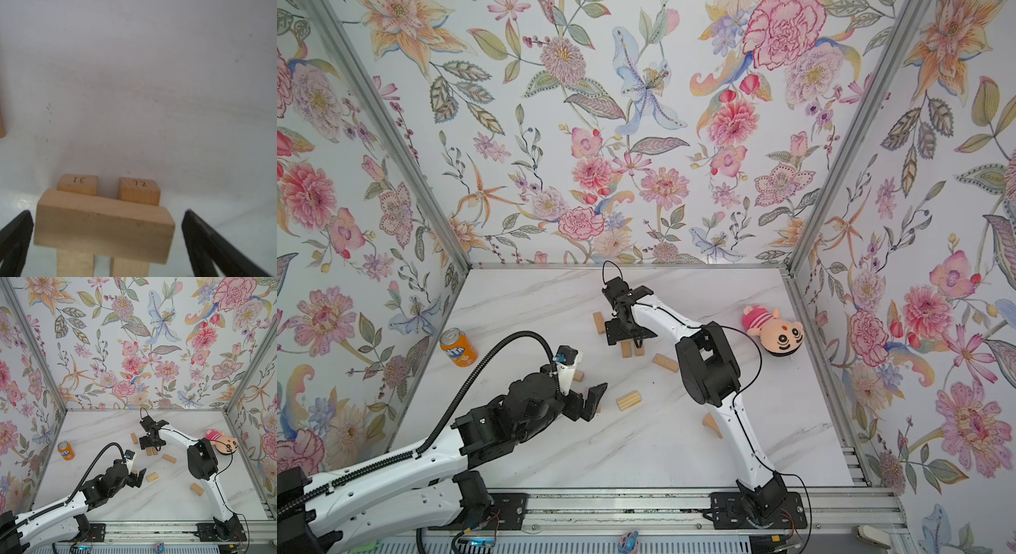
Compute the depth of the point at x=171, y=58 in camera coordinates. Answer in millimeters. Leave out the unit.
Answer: 102
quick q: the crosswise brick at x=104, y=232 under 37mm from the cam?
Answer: No
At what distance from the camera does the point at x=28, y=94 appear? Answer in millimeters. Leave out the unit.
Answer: 87
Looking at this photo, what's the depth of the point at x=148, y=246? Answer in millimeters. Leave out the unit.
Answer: 91
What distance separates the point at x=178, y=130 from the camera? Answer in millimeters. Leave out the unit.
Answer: 112
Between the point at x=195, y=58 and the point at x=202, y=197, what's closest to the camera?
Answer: point at x=195, y=58
